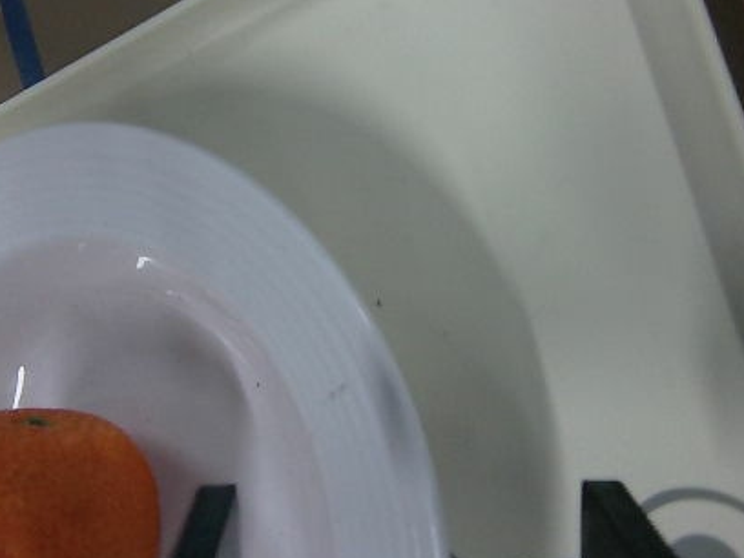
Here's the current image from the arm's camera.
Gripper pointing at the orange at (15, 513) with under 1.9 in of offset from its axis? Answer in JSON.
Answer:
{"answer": false}
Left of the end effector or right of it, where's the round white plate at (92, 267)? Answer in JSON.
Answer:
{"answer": "left"}
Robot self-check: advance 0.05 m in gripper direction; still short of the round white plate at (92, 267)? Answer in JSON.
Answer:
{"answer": true}
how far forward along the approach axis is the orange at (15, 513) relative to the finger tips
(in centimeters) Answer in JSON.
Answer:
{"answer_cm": 3.5}
